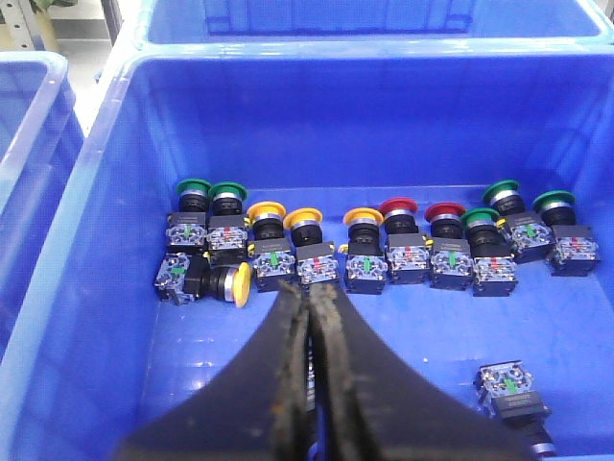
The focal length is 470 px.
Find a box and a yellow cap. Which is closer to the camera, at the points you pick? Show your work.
Box: at (186, 21), depth ≈ 53.7 cm
Yellow cap: at (299, 215), depth ≈ 43.7 cm
Depths: 43.7 < 53.7
Closer: yellow cap
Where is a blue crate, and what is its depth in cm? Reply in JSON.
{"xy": [41, 138], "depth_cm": 33.0}
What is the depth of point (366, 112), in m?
0.424
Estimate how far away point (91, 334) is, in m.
0.281
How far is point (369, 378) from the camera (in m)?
0.072
